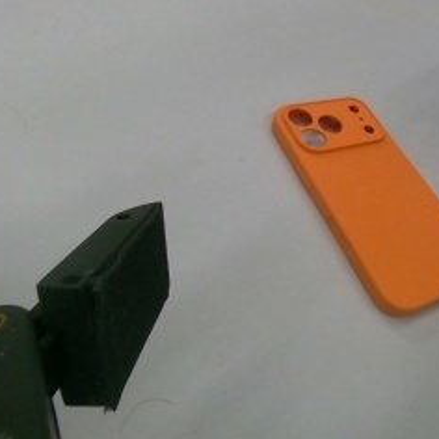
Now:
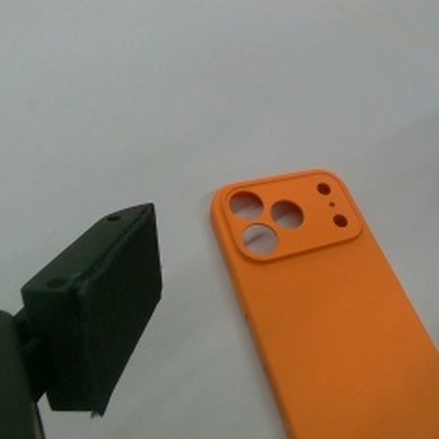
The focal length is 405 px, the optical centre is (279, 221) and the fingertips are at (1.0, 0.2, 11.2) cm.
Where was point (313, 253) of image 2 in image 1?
[353, 148]
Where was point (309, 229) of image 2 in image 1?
[347, 133]
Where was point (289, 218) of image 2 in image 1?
[332, 126]
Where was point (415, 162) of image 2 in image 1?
[419, 99]
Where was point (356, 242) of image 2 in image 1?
[382, 143]
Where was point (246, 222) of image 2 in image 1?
[302, 128]
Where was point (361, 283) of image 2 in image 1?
[389, 168]
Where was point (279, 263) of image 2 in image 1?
[330, 153]
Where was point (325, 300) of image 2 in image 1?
[366, 177]
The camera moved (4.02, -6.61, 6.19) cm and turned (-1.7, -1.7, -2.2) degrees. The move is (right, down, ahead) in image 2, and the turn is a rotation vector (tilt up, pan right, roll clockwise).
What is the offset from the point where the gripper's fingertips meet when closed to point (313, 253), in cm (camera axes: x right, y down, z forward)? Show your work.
In image 1: (353, 148)
Lens distortion: small
Without the rotation = (353, 148) rotated by (1.7, 1.7, 2.2) degrees = (369, 138)
Parallax in y = 138 - 253 = -115 px
Pixels from centre = 138 - 221 = -83 px
Depth = (focal length * move down - pixels from centre * move ahead) / parallax = (405 * (-6.61) - (-83) * 6.19) / (-115) = (-2677.05 - (-513.77)) / (-115) = -2163.28 / (-115) = 18.8 cm
Right of the camera = (x - centre x) * depth / focal length = (313 - 279) * 18.8 / 405 = 1.6 cm
Down from the camera = (y - centre y) * depth / focal length = (253 - 221) * 18.8 / 405 = 1.5 cm
From the fingertips = (right, down, depth) - fingertips = (1.6, 1.5, 18.8) - (1.0, 0.2, 11.2) = (0.6, 1.3, 7.6) cm
Between the fingers? no
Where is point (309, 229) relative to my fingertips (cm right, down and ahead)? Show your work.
In image 1: (347, 133)
Lens distortion: small
Without the rotation = (347, 133) rotated by (1.7, 1.7, 2.2) degrees = (364, 123)
Parallax in y = 123 - 229 = -106 px
Pixels from centre = 123 - 221 = -98 px
Depth = (focal length * move down - pixels from centre * move ahead) / parallax = (405 * (-6.61) - (-98) * 6.19) / (-106) = (-2677.05 - (-606.62)) / (-106) = -2070.43 / (-106) = 19.5 cm
Right of the camera = (x - centre x) * depth / focal length = (309 - 279) * 19.5 / 405 = 1.4 cm
Down from the camera = (y - centre y) * depth / focal length = (229 - 221) * 19.5 / 405 = 0.4 cm
From the fingertips = (right, down, depth) - fingertips = (1.4, 0.4, 19.5) - (1.0, 0.2, 11.2) = (0.4, 0.2, 8.3) cm
Between the fingers? no
